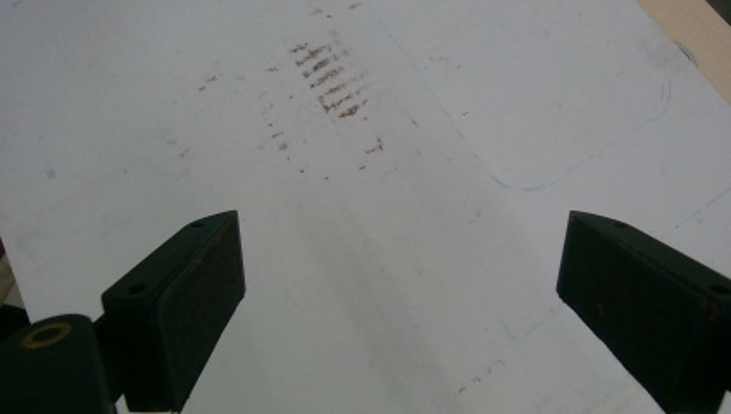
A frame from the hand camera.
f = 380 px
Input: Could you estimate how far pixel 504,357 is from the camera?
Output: 23.5 centimetres
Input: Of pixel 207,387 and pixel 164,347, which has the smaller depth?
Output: Pixel 164,347
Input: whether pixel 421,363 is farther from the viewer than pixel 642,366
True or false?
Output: True
